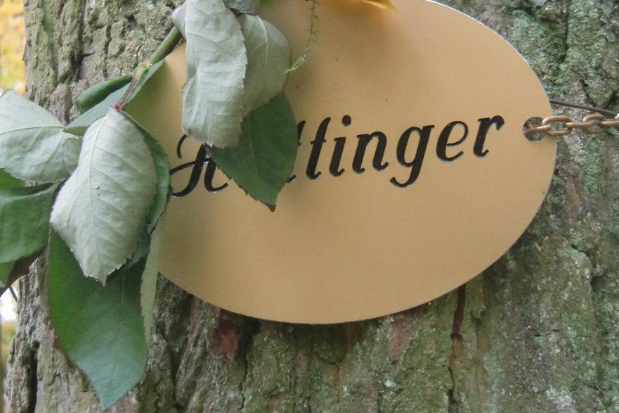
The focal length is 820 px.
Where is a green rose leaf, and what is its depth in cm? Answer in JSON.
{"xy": [212, 67], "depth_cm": 20.7}
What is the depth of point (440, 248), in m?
0.23
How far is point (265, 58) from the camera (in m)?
0.22
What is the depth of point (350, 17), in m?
0.24
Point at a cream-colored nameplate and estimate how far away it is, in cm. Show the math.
Pixel: (365, 167)
Edge pixels: (162, 269), (537, 79)
Size in the image = √((537 - 162)² + (269 - 79)²) = 420 px
Real size ≈ 11.9 cm
Distance = focal length × real size / size in the image = 820 × 11.9 / 420 = 23.2 cm
